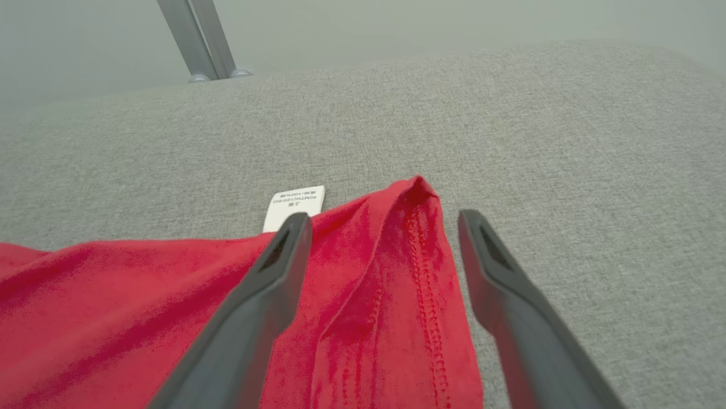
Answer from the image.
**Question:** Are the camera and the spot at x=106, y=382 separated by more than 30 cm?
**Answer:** no

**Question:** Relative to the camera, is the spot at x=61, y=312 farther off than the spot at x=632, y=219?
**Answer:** no

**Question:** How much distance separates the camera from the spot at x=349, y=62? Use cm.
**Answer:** roughly 59.2 cm

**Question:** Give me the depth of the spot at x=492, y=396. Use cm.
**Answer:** roughly 12.6 cm

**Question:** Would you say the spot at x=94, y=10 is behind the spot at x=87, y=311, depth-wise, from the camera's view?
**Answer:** yes

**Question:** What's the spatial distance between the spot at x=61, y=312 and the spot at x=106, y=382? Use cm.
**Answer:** roughly 4.1 cm

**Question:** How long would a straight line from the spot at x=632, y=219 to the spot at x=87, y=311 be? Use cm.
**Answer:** roughly 24.5 cm

